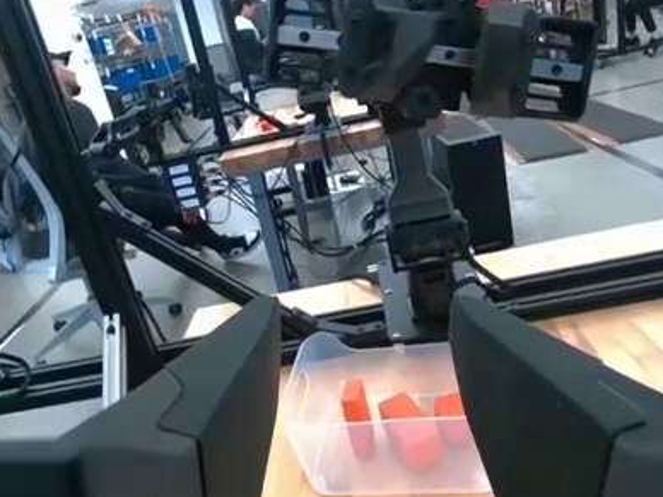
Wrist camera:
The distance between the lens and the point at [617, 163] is 133.2 inches.
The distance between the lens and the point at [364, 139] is 71.6 inches.
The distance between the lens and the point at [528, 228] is 111.0 inches.
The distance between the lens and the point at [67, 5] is 178.8 inches.
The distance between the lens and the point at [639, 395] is 2.7 inches.
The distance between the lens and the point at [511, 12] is 11.4 inches.
